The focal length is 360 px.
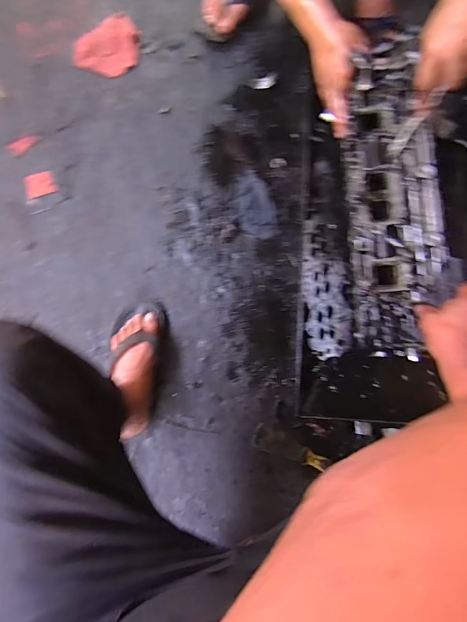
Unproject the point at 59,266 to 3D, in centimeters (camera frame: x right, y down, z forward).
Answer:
(-38.2, -9.8, 78.2)

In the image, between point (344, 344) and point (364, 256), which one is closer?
point (364, 256)

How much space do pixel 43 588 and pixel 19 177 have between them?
81.3cm

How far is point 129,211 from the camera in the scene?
80.0 centimetres

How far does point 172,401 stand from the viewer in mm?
731

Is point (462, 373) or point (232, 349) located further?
point (232, 349)

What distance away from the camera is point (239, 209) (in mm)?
795

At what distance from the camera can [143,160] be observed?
828 mm

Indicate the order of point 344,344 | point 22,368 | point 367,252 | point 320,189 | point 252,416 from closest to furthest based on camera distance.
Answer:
point 22,368 → point 367,252 → point 252,416 → point 344,344 → point 320,189

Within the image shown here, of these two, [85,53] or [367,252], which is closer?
[367,252]

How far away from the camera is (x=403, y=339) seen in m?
0.555

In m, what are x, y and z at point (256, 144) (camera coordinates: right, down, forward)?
(0.054, -0.389, 0.849)

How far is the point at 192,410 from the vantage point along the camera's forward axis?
730 mm

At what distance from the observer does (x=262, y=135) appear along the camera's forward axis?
33.51 inches

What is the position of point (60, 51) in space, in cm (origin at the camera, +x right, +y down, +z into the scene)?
(-42.9, -64.5, 88.4)

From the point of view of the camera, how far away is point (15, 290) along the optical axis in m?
0.778

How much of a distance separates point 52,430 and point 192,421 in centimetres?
45.5

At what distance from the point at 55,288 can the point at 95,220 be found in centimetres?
17.4

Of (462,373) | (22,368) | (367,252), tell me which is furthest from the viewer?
(367,252)

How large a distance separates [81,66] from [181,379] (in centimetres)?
78.8

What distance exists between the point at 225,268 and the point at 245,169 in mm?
235

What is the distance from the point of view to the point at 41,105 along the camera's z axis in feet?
2.800

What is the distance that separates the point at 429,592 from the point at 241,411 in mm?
641
